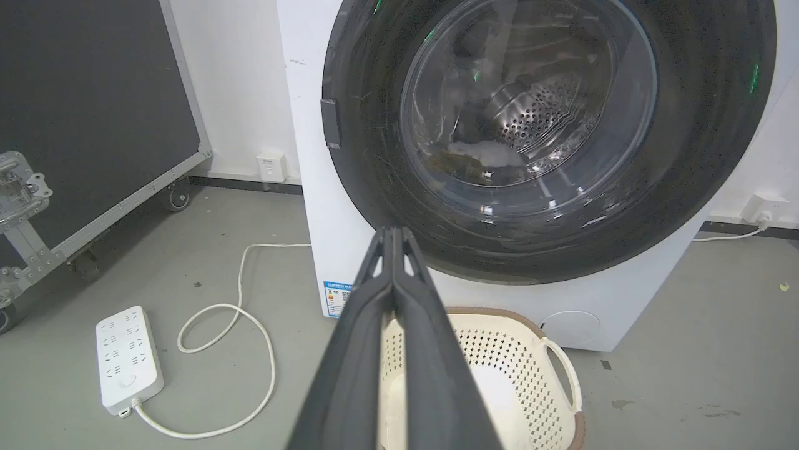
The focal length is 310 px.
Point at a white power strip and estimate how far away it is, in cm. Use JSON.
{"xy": [132, 379], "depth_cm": 55.6}
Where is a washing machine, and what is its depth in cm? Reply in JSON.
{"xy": [522, 127], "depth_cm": 43.0}
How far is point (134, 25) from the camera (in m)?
0.769
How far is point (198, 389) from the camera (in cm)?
57.5
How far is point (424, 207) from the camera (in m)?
0.454
